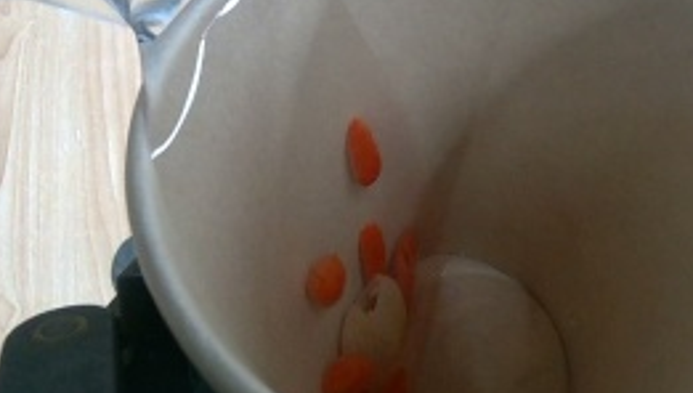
Determine the distance from pixel (654, 280) to the paper cup at (495, 200).
About 5.4 centimeters
Determine the distance from pixel (619, 65) to pixel (529, 245).
About 6.1 centimeters
Determine the distance from pixel (102, 256) to pixel (94, 290).
About 2.3 centimeters
Determine the distance from pixel (537, 381) to pixel (598, 152).
About 5.8 centimeters
